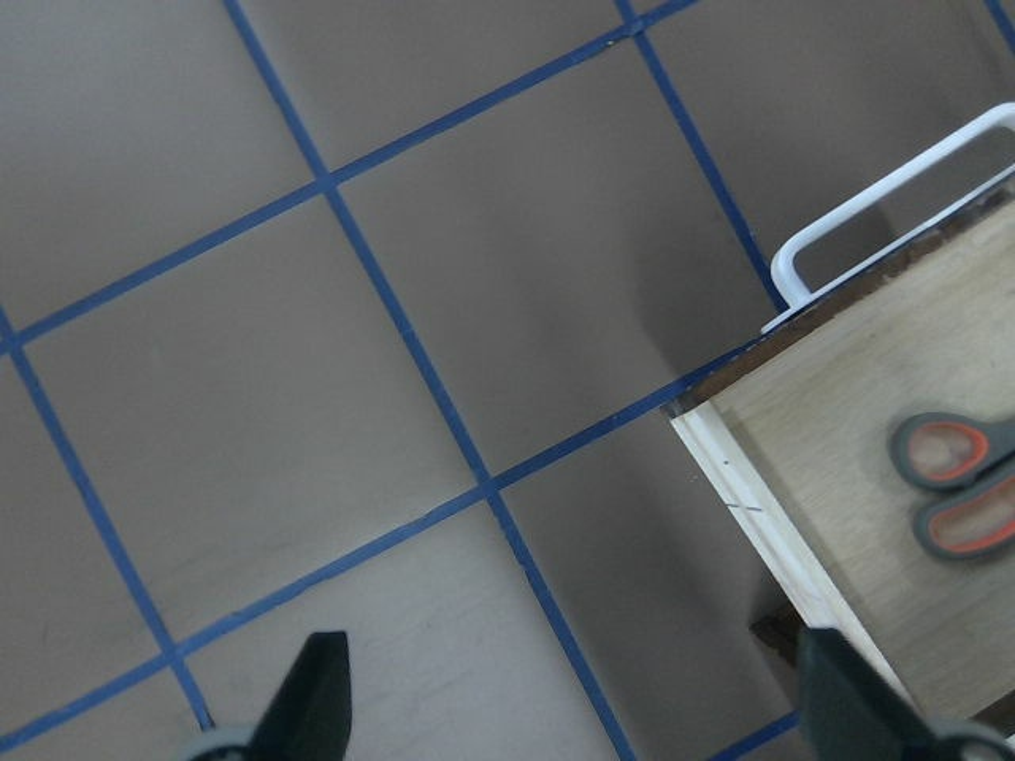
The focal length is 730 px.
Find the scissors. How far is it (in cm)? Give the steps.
Position in the image: (949, 452)
Edge pixels: (952, 414), (952, 558)
Apparent span = 558 − 414 = 144 px
Physical span ≈ 7.6 cm
Distance = focal length × physical span ÷ apparent span = 730 × 7.6 ÷ 144 = 38.5 cm
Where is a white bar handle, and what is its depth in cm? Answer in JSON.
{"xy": [787, 281], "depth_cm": 37.2}
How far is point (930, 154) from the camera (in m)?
0.383
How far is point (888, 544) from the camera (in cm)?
38.9
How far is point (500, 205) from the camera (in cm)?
51.4
